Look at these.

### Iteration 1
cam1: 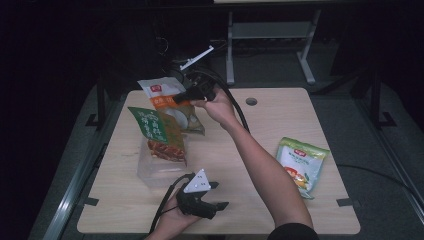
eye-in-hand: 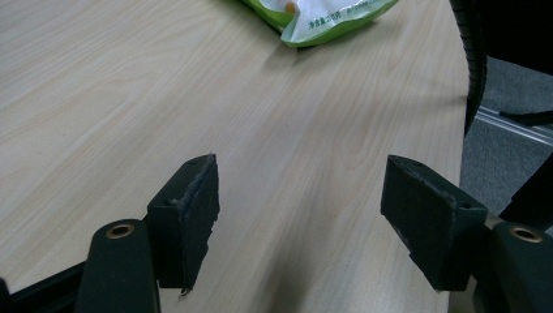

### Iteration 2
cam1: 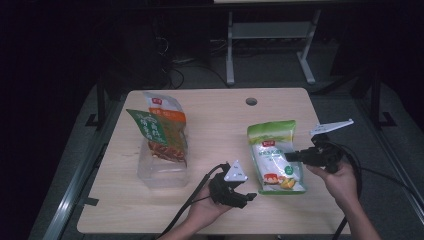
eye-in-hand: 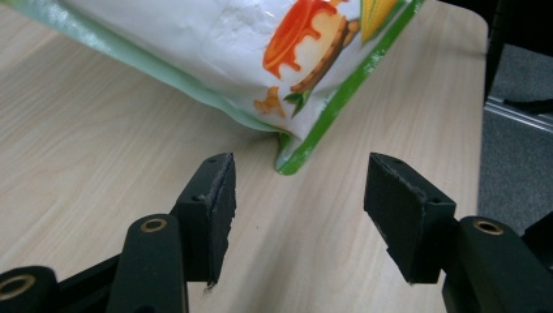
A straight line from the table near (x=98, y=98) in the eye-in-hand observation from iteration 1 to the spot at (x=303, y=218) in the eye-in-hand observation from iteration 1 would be 17 cm long.
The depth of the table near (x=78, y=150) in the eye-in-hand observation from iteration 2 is 18 cm.
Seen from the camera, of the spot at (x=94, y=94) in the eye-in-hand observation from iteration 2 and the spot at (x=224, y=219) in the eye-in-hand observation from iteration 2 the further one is the spot at (x=94, y=94) in the eye-in-hand observation from iteration 2.
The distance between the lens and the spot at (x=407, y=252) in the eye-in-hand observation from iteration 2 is 8 cm.
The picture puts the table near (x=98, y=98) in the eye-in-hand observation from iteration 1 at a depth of 20 cm.
